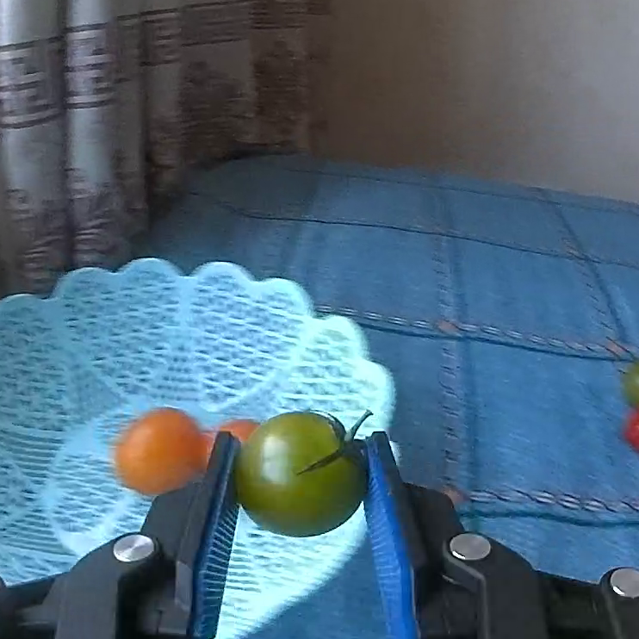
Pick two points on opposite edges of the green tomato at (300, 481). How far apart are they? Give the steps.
Physical size ~ 2.7 cm
Opposite edges: (300, 412), (300, 536)
Size in the image = 536 - 412 = 124 px
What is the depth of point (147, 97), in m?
0.416
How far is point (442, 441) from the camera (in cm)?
26.2
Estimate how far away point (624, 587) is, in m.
0.061
